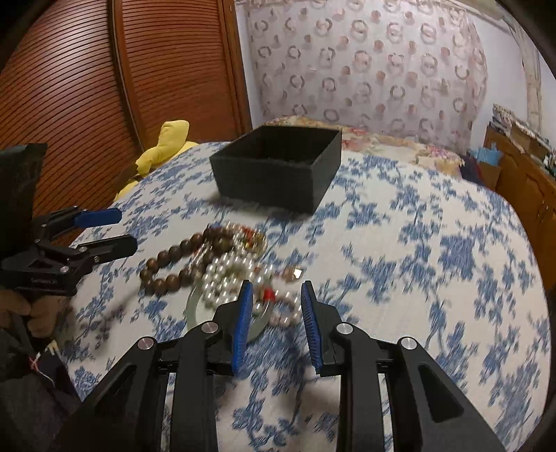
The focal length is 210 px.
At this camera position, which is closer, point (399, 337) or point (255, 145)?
point (399, 337)

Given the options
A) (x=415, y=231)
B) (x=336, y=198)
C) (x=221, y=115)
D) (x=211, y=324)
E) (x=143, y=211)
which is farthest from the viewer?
(x=221, y=115)

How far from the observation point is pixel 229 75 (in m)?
1.038

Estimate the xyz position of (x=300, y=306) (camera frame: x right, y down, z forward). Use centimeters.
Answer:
(1.7, 5.1, 14.7)

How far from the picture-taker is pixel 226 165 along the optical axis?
228 millimetres

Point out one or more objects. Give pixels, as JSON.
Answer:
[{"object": "wooden slatted door", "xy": [87, 87]}, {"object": "pale green bangle", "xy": [194, 306]}]

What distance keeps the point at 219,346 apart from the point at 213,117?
127.5 centimetres

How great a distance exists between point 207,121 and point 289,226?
1.112 meters

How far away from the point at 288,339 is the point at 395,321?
0.260ft

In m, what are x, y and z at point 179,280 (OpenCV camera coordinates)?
(-0.085, 0.041, 0.172)

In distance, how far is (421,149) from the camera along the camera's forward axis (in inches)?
38.98

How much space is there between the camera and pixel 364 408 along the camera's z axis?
41 mm

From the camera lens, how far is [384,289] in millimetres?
150

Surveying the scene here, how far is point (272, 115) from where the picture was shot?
208.3cm

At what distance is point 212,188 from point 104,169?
724mm

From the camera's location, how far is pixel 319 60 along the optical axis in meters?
1.472

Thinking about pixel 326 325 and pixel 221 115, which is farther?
pixel 221 115

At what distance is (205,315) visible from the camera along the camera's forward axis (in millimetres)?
152
